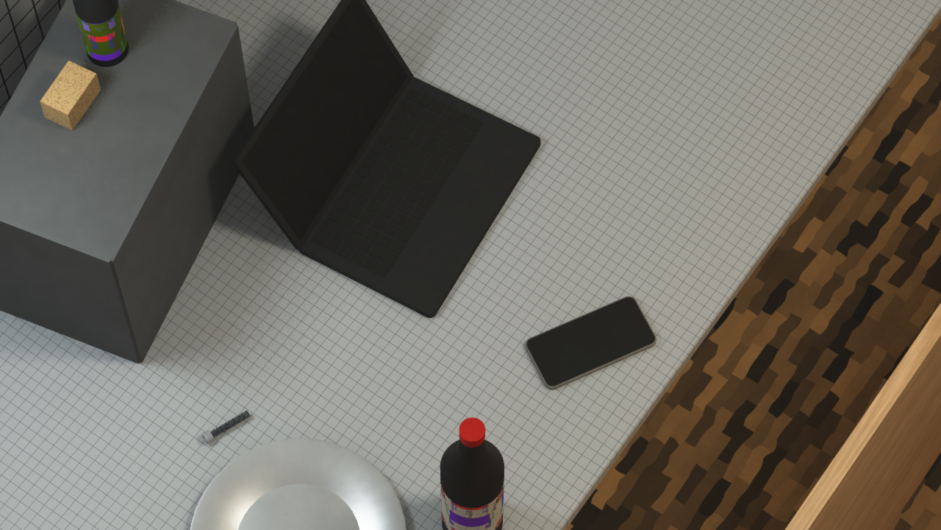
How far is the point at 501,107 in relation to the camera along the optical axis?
3.402 metres

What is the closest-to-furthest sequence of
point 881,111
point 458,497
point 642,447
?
1. point 458,497
2. point 642,447
3. point 881,111

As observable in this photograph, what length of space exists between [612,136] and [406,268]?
340 millimetres

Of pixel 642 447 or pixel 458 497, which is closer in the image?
pixel 458 497

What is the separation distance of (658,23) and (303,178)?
1.820 feet

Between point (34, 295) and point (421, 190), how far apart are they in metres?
0.529

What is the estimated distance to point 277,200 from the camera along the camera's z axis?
3.240m

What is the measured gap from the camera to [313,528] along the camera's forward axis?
3132 millimetres

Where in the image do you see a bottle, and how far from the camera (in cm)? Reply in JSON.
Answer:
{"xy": [472, 481], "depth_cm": 293.9}

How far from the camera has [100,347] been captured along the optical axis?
10.621ft

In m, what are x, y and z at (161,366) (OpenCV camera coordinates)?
(-0.397, 0.130, 3.234)

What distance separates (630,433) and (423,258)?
1.175 feet

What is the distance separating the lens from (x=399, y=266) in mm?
3283

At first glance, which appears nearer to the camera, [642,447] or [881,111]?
[642,447]

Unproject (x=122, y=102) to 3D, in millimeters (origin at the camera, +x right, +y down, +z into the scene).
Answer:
(-424, -197, 3067)

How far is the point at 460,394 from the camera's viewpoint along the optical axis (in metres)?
3.216

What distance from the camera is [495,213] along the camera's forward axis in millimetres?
3318

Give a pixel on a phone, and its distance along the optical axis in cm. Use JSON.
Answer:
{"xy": [590, 342], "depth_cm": 323.9}

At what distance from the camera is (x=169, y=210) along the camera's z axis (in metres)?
3.115
